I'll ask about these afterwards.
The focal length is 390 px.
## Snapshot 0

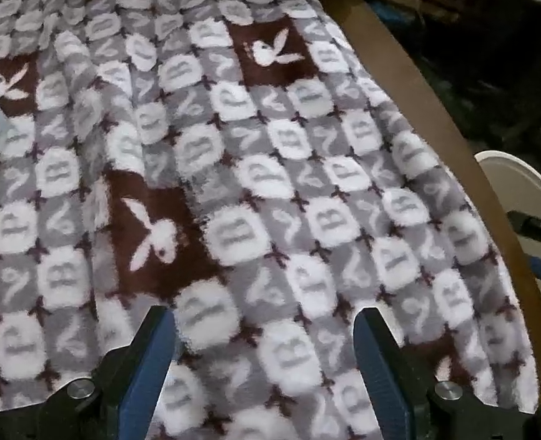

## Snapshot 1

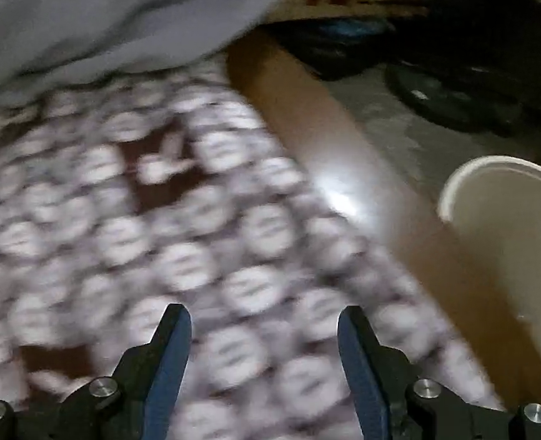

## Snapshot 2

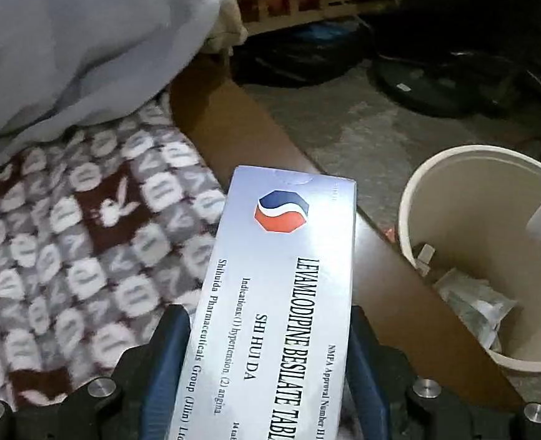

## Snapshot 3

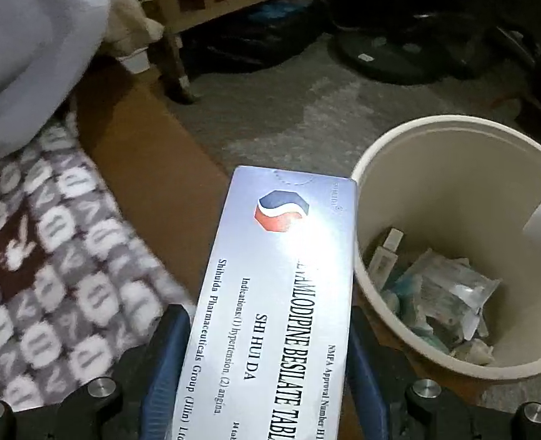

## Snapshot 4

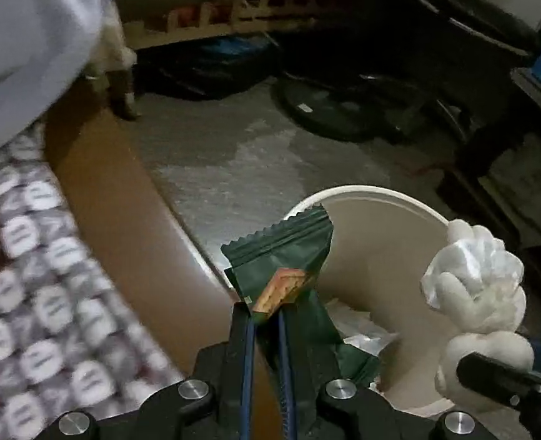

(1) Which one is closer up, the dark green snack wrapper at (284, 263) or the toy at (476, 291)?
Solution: The dark green snack wrapper.
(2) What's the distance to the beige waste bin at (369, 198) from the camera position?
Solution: ~44.3 centimeters.
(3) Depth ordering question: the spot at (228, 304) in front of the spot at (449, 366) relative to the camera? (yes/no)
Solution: No.
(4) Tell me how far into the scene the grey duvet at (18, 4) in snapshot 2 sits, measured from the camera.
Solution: ~19.2 centimeters.
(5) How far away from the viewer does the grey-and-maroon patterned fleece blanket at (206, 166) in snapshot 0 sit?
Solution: ~18.4 centimeters.
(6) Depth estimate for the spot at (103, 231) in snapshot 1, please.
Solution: ~19.6 centimeters.
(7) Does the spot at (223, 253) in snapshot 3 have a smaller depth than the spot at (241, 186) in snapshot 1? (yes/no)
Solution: Yes.
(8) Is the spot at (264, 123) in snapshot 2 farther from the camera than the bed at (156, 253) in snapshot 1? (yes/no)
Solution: Yes.
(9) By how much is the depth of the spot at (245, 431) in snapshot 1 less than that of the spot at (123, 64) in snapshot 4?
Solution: 20.3 centimeters.
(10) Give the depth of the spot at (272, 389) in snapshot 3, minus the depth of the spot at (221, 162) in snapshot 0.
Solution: -9.2 centimeters.
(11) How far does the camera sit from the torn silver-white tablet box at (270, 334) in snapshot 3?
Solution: ~10.2 centimeters.
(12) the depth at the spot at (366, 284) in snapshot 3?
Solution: ~27.5 centimeters.
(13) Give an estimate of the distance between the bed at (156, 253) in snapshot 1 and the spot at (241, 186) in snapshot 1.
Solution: ~5.8 centimeters.
